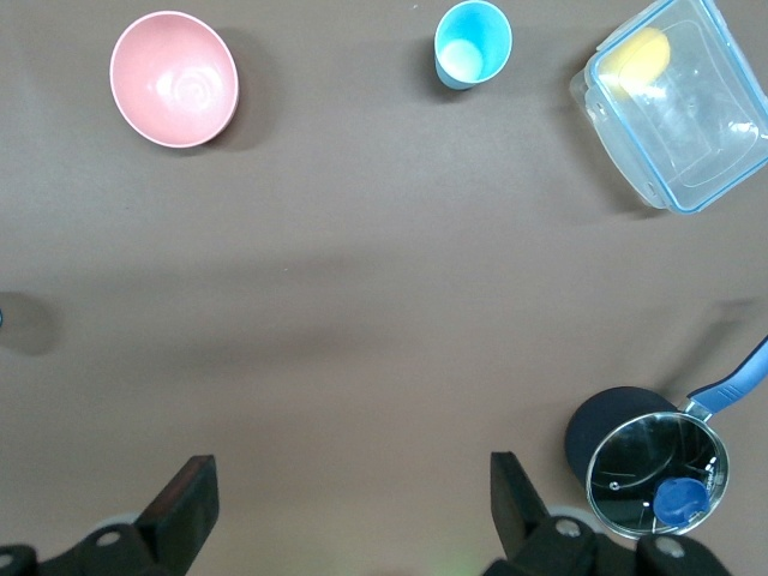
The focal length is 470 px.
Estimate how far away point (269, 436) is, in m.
0.635
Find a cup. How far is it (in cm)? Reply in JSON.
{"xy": [473, 36], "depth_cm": 52.0}
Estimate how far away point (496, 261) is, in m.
0.586
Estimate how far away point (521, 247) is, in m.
0.582
